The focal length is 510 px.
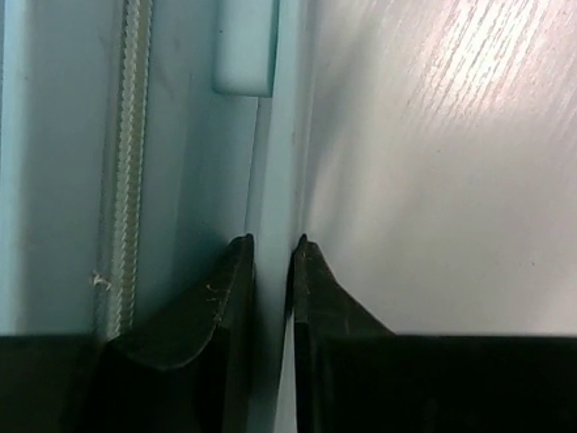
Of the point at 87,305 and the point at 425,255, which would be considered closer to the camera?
the point at 87,305

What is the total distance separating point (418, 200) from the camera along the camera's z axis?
19.5 centimetres

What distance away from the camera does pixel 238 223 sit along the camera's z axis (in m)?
0.153

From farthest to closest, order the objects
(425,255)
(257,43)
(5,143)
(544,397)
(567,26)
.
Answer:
1. (425,255)
2. (567,26)
3. (257,43)
4. (5,143)
5. (544,397)

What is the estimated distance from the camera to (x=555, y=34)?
0.169m

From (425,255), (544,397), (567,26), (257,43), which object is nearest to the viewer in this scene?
(544,397)

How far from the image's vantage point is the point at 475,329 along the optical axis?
0.644ft

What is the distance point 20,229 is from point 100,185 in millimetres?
18

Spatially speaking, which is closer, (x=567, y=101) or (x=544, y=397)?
(x=544, y=397)

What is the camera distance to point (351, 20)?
7.53 inches

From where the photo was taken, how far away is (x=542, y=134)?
176 millimetres

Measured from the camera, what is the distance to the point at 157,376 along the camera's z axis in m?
0.045

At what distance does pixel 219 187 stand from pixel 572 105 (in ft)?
0.406

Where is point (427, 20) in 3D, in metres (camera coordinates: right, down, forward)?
(0.051, -0.072, 0.182)

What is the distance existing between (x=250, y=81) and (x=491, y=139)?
0.319ft

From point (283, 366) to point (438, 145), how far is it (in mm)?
103

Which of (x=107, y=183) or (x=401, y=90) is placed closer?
(x=107, y=183)

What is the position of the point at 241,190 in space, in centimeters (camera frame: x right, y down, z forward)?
(-1.4, -0.8, 15.1)

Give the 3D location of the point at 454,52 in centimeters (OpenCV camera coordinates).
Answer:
(6.0, -5.9, 18.1)

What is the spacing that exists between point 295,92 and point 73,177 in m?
0.057

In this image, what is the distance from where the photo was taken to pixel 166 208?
12.5 centimetres

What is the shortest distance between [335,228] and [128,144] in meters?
0.112

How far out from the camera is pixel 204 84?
0.130 meters
